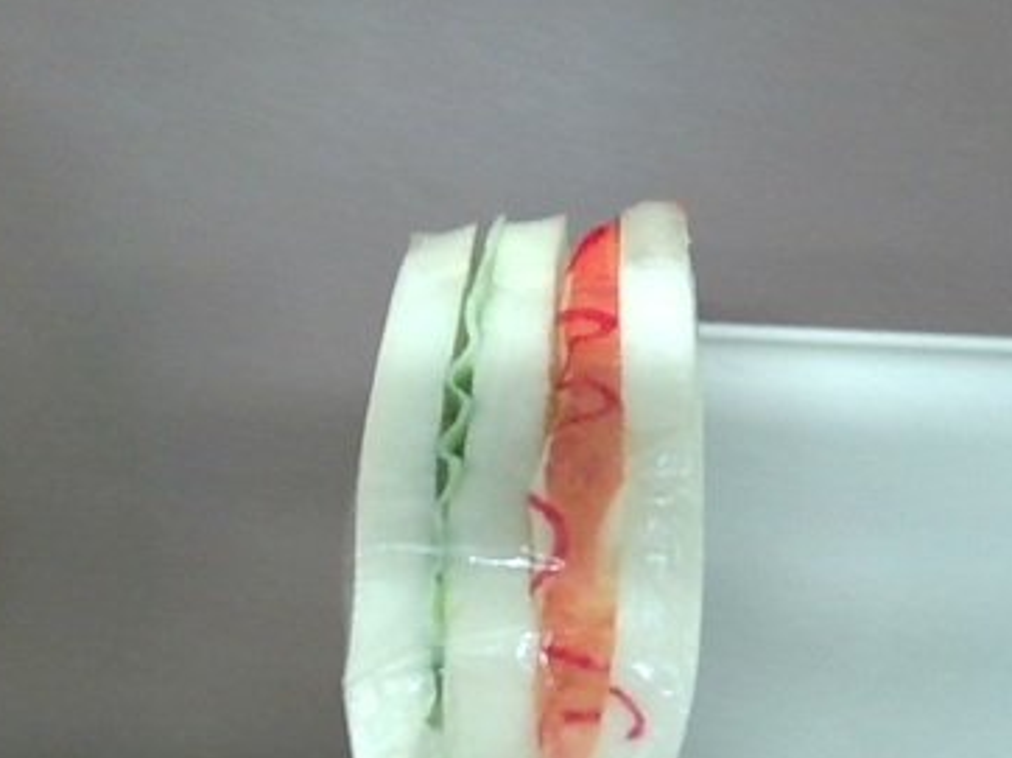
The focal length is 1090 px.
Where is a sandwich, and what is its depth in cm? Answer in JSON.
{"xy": [529, 597], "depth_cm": 13.5}
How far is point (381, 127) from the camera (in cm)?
27.0
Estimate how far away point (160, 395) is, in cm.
28.5
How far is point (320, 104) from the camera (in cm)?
26.8
